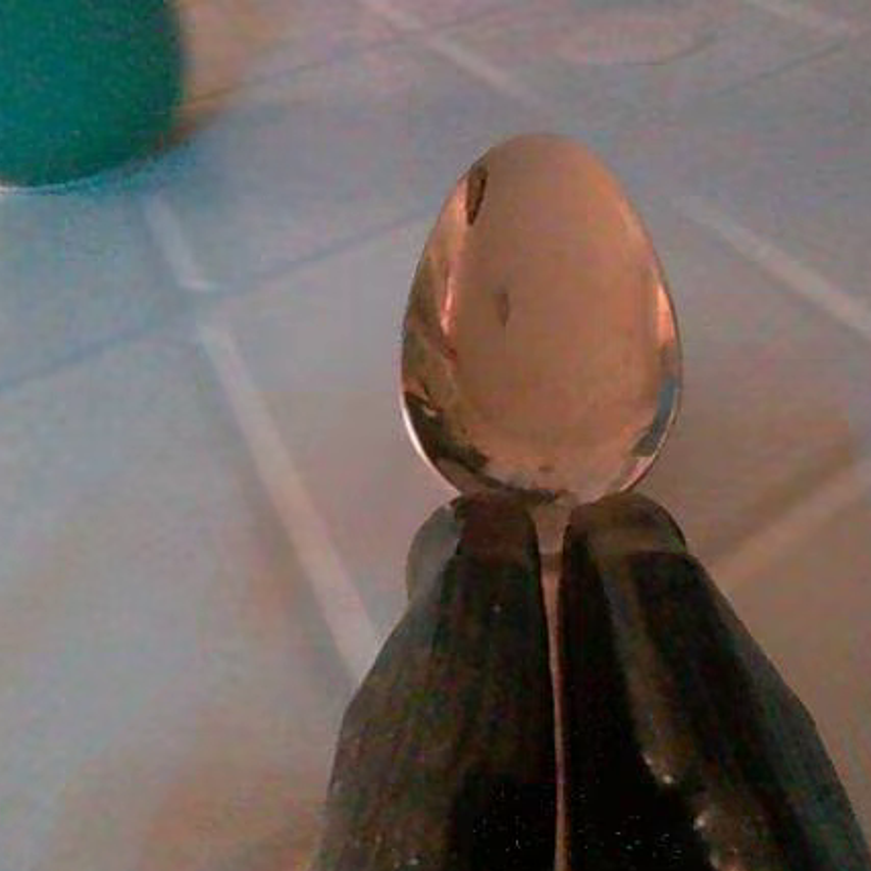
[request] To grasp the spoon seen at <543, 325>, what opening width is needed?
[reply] 4.1 centimeters wide.
